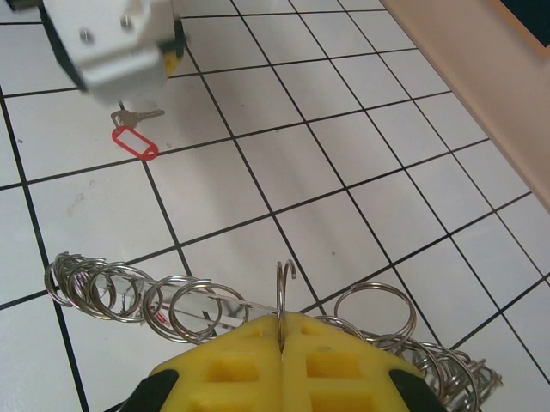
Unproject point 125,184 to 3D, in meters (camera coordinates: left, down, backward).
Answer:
(0.139, -0.024, -0.316)

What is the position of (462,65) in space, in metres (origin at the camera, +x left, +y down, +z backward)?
(-0.319, -0.244, -0.570)

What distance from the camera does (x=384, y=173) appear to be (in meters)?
0.424

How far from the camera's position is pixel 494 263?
41.0 centimetres

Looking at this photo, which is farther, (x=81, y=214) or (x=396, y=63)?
(x=396, y=63)

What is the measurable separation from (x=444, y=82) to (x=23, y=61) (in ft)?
1.926

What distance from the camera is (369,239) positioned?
0.372 meters

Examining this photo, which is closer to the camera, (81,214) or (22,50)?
(81,214)

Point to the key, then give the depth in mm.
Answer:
(137, 116), 354 mm

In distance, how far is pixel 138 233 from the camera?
300 mm

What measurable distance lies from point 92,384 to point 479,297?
1.278ft

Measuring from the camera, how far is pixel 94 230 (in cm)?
28.9

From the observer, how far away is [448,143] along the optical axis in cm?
48.9

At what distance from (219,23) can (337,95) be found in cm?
18.9

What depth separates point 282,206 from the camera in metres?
0.357

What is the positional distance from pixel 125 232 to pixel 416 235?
31.2cm

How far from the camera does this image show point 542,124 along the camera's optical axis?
1.636 feet

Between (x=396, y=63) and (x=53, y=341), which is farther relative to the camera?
(x=396, y=63)

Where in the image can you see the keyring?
[129, 292]
